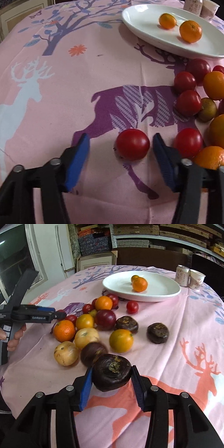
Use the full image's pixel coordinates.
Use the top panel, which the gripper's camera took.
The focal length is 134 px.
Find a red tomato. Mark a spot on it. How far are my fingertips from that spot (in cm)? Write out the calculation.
Where the fingertips would meet: pixel (120, 137), depth: about 13.1 cm
Red tomato: pixel (133, 144), depth: about 10.6 cm
Ahead = object depth - fingertip depth = 10.6 - 13.1 = -2.5 cm
Right of the fingertips: about 1.0 cm
Down from the fingertips: about 0.0 cm
Straight-line distance = sqrt(ahead^2 + right^2 + down^2) = sqrt((-2.5)^2 + 1.0^2 + 0.0^2) = 2.7 cm
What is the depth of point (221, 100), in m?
0.134
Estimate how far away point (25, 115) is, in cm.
14.1
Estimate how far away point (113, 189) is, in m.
0.104
